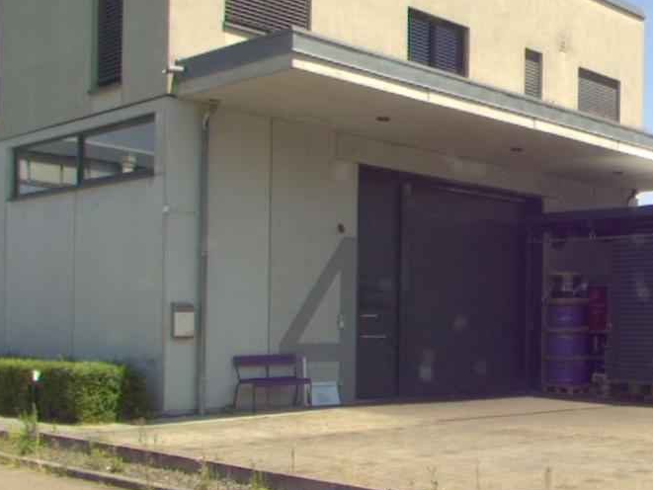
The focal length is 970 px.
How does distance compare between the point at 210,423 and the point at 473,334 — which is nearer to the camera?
the point at 210,423

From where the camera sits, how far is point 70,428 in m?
14.2

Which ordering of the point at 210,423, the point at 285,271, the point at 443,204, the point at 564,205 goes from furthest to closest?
the point at 564,205, the point at 443,204, the point at 285,271, the point at 210,423

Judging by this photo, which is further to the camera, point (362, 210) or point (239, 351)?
point (362, 210)

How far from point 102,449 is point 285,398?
522 centimetres

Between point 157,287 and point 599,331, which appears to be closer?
point 157,287

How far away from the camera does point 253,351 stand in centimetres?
1654

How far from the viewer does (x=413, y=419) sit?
582 inches

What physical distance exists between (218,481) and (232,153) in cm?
760

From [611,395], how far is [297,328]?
22.3 feet

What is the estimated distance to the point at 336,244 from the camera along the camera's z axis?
57.9 ft

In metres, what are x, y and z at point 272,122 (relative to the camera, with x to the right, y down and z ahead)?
(-0.81, -1.95, 17.00)

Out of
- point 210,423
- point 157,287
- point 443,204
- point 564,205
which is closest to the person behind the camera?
point 210,423

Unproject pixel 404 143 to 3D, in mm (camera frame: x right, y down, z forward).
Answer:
(1486, -1828, 18514)

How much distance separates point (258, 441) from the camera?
40.8ft

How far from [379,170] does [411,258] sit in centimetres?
186

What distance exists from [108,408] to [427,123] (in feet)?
21.5

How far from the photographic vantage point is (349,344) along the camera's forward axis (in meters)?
17.7

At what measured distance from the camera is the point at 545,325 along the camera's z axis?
2092 centimetres

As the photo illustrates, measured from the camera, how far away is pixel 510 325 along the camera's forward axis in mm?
20881

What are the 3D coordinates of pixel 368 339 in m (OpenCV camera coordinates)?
(0.81, 1.69, 18.48)

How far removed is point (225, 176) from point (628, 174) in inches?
346

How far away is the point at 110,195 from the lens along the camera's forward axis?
17.4 meters
